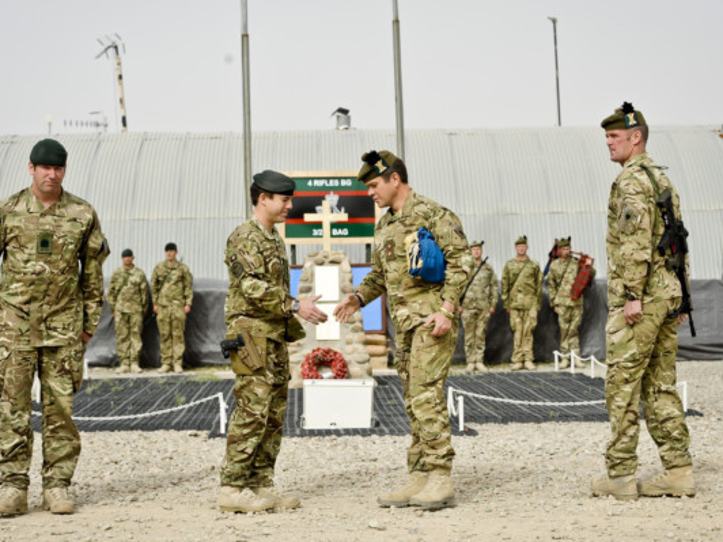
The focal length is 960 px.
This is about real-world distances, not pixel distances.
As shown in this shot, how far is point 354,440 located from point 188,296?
946cm

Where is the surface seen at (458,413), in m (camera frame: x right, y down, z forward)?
(0.99, 1.45, 9.76)

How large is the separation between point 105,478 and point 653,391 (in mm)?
4012

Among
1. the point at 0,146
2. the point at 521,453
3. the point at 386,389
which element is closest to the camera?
the point at 521,453

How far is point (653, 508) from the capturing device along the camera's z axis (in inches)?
218

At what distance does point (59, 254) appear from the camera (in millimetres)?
6008

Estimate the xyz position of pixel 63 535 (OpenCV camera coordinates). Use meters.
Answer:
(-1.61, 1.43, 5.20)

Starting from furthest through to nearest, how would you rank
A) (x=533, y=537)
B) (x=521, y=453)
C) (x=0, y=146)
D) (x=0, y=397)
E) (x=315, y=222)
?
(x=0, y=146) > (x=315, y=222) > (x=521, y=453) > (x=0, y=397) > (x=533, y=537)

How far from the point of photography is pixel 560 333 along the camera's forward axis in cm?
1815

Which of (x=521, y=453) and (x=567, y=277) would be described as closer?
(x=521, y=453)

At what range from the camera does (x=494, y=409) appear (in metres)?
10.8

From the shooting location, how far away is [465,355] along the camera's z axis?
1809 centimetres

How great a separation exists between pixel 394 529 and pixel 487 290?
12295mm

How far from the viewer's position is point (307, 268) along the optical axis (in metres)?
14.1

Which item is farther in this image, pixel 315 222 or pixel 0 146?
pixel 0 146

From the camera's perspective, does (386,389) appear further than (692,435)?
Yes

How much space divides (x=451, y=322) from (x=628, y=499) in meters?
1.51

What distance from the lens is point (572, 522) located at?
5.18 m

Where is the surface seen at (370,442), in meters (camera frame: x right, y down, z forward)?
(0.08, 1.57, 8.81)

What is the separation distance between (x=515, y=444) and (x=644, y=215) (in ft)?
10.9

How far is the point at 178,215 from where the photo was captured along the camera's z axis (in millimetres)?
22790

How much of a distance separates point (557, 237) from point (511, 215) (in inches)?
47.8

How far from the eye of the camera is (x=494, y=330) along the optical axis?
18.3 m
